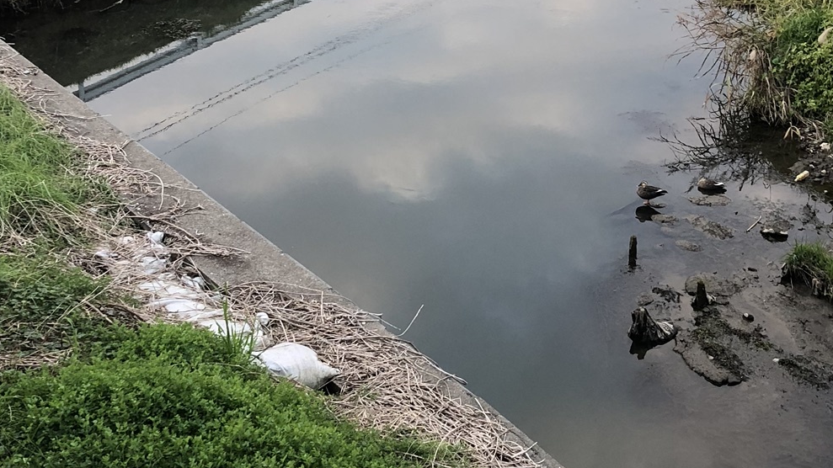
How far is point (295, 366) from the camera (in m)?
5.340
